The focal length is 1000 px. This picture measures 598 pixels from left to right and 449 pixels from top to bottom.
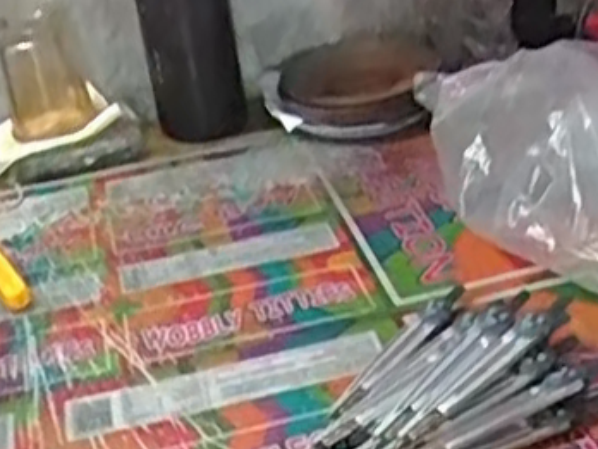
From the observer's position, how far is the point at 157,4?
0.695 metres

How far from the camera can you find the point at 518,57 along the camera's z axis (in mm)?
655

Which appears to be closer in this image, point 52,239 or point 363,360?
point 363,360

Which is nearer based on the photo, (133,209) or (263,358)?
(263,358)

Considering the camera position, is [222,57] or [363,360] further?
[222,57]

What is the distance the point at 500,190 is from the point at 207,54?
253 millimetres

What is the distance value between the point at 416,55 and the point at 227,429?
39.3cm

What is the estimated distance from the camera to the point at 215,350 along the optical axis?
1.669 ft

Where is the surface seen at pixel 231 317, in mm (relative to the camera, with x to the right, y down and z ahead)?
(-36, 49, 531)

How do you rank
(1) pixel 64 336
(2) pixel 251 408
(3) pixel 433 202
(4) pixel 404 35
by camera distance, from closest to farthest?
(2) pixel 251 408 < (1) pixel 64 336 < (3) pixel 433 202 < (4) pixel 404 35

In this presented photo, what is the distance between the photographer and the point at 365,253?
57.8 centimetres

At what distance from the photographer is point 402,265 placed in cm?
56.2

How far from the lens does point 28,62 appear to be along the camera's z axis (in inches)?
27.79

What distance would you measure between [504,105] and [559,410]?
0.240 m

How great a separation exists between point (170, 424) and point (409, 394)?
0.112 m

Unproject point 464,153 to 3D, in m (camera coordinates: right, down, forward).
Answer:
(0.101, -0.043, 0.609)

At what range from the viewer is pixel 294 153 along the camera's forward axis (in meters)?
0.702

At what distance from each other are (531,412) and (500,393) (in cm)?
1.6

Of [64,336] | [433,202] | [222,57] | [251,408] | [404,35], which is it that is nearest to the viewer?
[251,408]

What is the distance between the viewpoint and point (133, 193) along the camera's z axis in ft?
2.218

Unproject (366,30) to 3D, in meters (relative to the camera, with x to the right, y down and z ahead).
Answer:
(0.055, -0.156, 0.805)

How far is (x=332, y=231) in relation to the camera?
0.598m

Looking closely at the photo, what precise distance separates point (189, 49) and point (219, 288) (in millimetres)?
219
